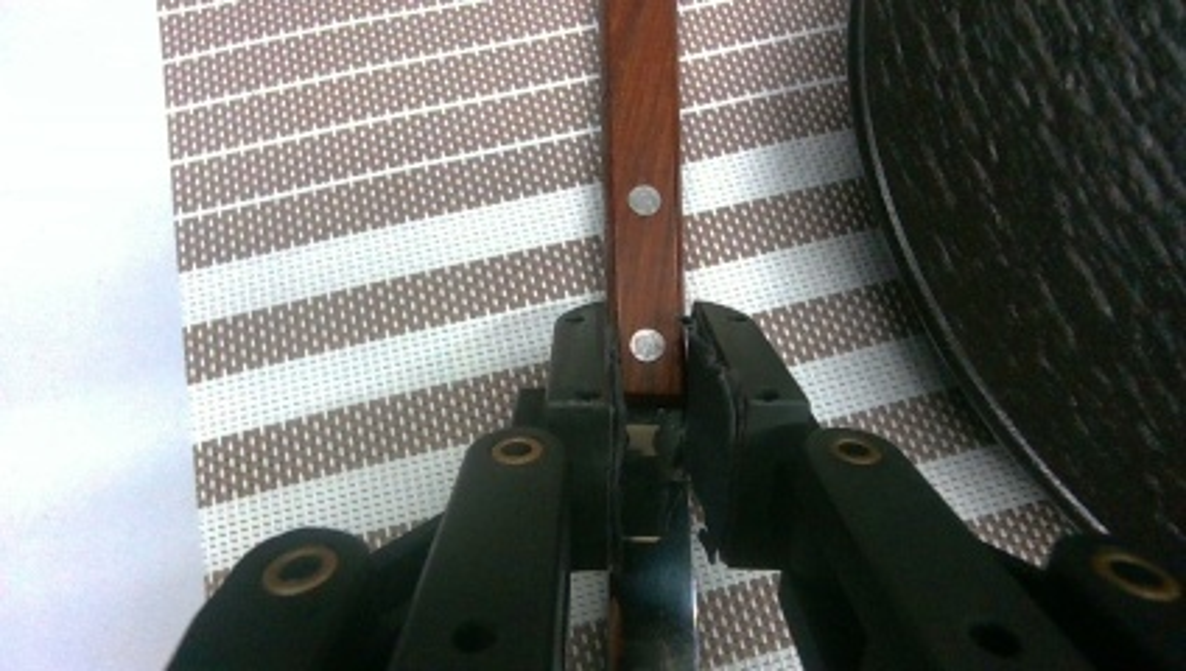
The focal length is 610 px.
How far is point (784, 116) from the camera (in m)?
0.127
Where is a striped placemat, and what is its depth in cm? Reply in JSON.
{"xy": [384, 132], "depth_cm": 12.6}
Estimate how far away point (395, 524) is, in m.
0.105
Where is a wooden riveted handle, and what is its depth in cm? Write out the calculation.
Pixel: (644, 239)
Edges: (609, 203), (679, 201)
Size in the image = √((679 − 609)² + (203 − 201)²) = 70 px
Actual size ≈ 1.1 cm
Distance = focal length × actual size ÷ size in the image = 610 × 1.1 ÷ 70 = 9.6 cm
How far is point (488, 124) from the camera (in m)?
0.126
